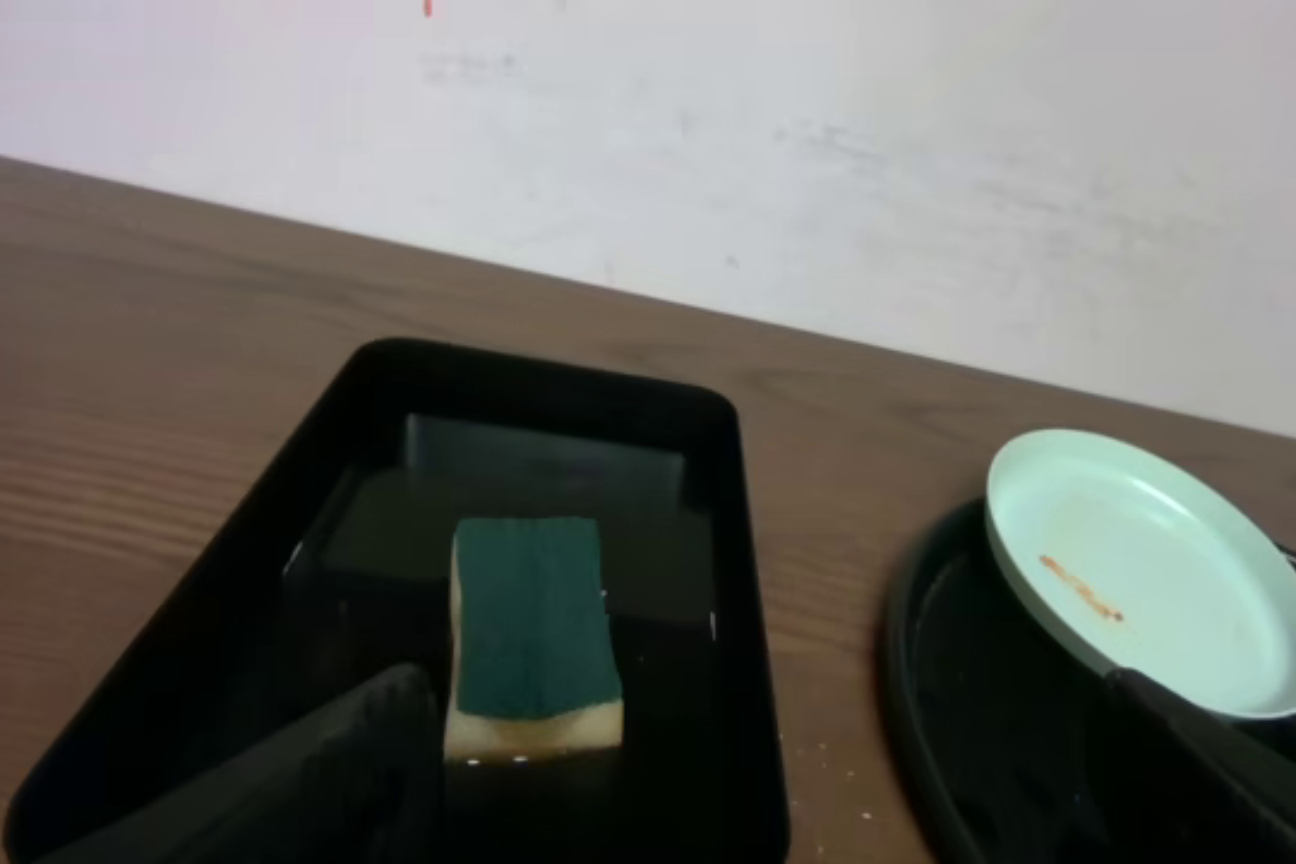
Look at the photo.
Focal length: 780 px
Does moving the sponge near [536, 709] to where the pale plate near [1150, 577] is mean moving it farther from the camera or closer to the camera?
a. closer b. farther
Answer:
b. farther
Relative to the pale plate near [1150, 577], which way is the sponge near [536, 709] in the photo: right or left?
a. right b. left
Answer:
b. left
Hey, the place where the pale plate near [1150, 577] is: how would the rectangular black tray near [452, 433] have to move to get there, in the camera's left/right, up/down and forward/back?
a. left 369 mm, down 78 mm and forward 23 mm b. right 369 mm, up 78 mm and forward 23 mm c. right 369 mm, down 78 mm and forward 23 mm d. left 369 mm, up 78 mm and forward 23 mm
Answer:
c. right 369 mm, down 78 mm and forward 23 mm
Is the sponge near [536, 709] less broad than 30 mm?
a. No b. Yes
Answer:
a. No
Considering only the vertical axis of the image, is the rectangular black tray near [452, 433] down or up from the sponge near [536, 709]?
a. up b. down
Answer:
a. up
